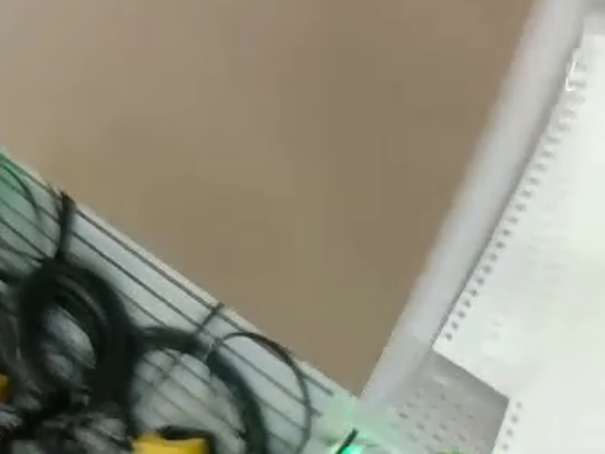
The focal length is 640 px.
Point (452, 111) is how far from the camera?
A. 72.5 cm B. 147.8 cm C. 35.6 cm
C. 35.6 cm

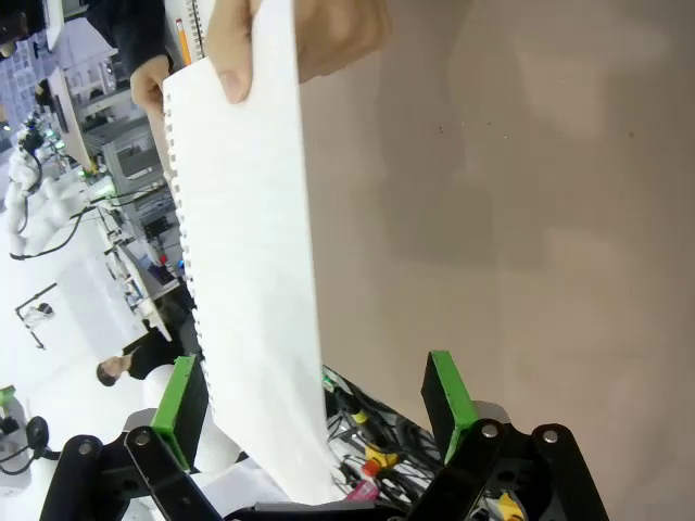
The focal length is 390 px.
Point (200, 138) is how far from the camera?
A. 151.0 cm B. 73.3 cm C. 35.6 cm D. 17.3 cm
D. 17.3 cm

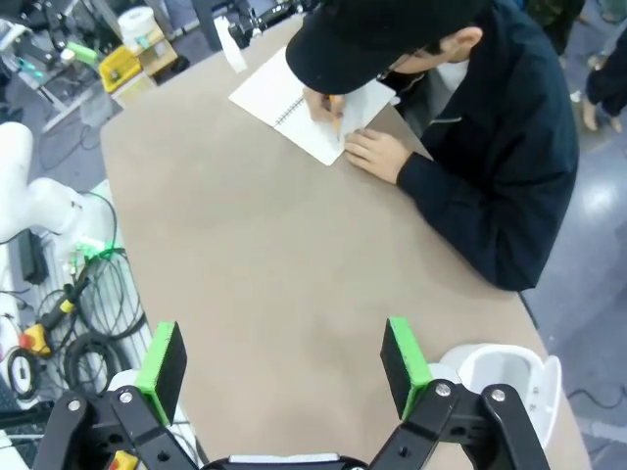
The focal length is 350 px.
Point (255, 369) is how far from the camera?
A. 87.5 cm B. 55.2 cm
B. 55.2 cm

